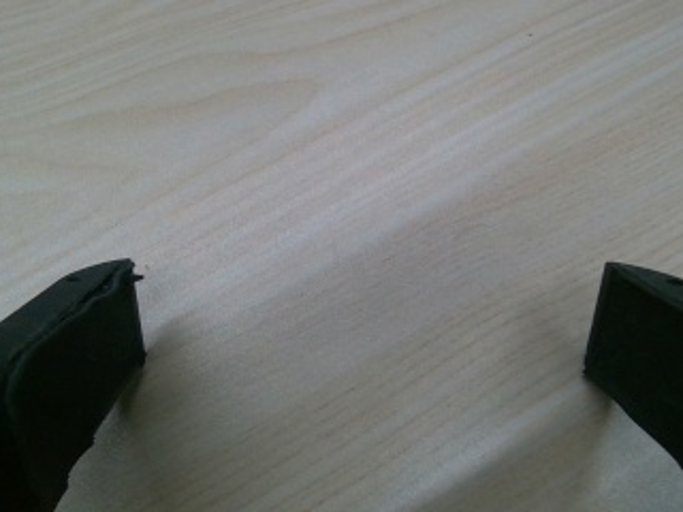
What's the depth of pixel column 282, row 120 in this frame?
12.4 centimeters
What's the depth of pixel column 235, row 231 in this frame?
10.9 centimeters
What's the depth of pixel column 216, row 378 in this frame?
9.3 centimeters
